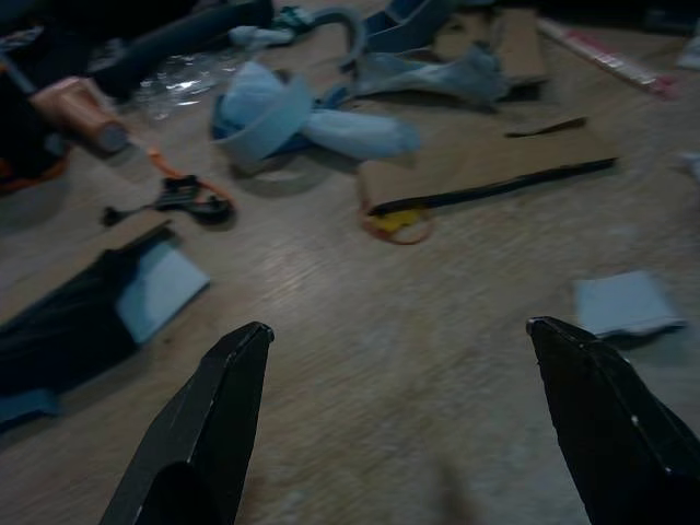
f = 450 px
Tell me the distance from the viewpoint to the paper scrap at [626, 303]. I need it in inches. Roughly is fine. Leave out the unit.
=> 8
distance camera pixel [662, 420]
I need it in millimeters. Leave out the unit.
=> 68
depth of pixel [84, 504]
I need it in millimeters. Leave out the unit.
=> 202
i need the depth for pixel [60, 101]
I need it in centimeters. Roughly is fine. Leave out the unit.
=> 40
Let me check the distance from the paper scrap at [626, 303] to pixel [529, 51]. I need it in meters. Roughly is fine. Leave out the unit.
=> 0.22
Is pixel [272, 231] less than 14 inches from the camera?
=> yes
